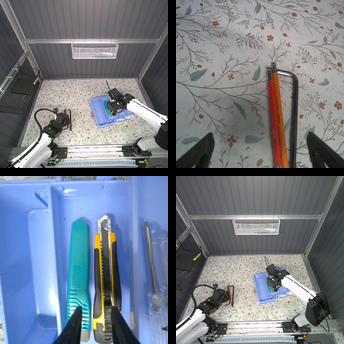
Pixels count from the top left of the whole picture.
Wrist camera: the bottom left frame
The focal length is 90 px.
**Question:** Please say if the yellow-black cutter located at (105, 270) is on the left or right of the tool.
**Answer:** I'd say right.

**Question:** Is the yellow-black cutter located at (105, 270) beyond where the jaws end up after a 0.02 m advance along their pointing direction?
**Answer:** Yes.

